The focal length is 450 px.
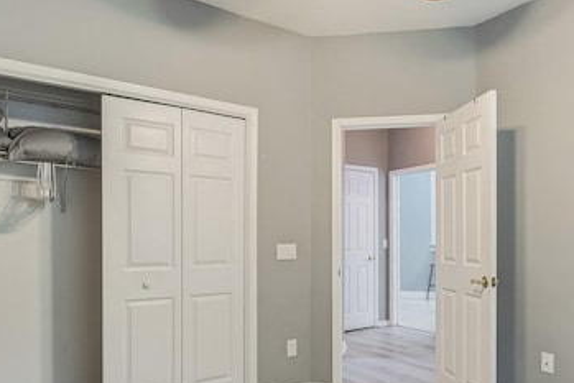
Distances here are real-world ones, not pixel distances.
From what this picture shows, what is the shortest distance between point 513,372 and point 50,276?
9.91 ft

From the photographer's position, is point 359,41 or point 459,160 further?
point 359,41

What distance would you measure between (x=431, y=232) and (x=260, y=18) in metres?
5.86

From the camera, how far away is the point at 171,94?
2959 mm

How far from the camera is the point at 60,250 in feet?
10.0

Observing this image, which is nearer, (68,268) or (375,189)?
(68,268)

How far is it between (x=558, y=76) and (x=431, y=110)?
0.84 m

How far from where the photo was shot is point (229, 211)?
10.2 feet

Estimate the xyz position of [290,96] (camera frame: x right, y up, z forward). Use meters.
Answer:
(0.05, 0.67, 3.40)

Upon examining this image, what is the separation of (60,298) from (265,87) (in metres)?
1.91

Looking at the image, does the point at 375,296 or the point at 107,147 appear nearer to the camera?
the point at 107,147

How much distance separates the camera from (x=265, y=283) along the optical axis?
3.15m

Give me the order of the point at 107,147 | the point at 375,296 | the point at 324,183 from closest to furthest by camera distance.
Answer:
the point at 107,147, the point at 324,183, the point at 375,296

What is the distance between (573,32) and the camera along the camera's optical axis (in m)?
2.58

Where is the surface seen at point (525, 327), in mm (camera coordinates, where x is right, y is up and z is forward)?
(1546, -881, 2660)

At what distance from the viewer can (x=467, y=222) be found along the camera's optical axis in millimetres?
2718

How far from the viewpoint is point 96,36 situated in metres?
2.81

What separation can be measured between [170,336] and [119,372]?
1.09ft

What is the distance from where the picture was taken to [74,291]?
10.0 feet

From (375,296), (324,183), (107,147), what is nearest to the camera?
(107,147)

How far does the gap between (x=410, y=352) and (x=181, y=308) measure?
8.22 feet

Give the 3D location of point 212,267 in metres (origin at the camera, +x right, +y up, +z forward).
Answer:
(-0.46, -0.51, 3.02)

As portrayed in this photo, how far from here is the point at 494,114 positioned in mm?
2512
